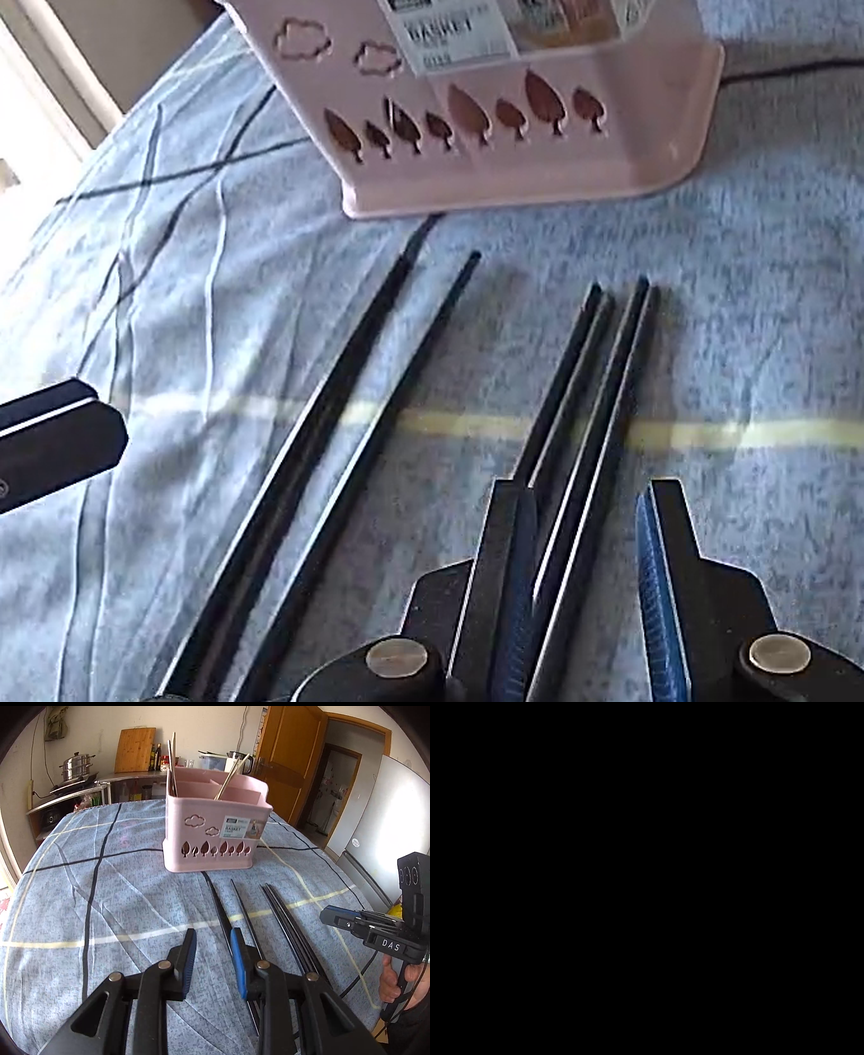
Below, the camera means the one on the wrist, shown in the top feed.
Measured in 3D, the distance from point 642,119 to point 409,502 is 13.4 cm.
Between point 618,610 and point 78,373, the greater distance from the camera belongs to point 78,373.
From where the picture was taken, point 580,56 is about 21.4 cm away.
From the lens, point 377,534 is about 20.0 cm away.
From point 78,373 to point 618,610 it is 27.2 cm.
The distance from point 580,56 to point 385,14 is 6.3 cm.
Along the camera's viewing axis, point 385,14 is 22.7 cm out.
